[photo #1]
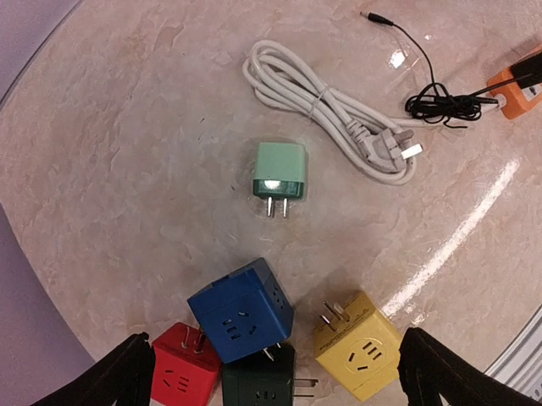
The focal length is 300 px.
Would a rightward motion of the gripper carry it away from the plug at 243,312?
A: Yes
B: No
A
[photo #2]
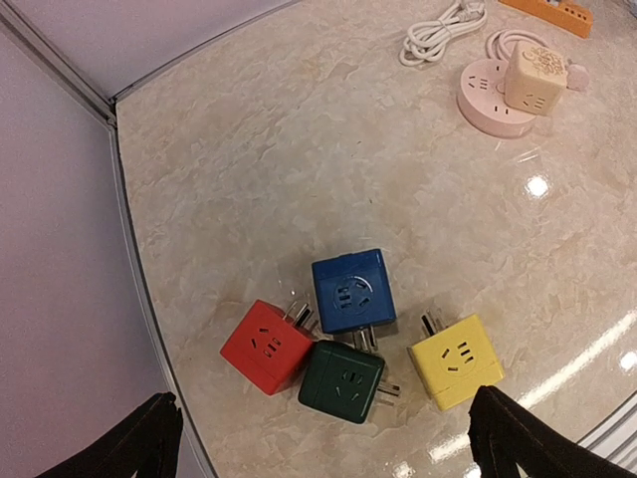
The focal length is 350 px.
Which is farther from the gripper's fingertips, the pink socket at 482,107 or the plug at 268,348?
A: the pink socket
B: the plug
A
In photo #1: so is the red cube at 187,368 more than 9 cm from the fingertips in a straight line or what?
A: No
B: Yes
B
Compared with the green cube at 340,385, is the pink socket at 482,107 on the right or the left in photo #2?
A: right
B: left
A
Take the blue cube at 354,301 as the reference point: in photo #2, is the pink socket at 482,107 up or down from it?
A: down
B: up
B
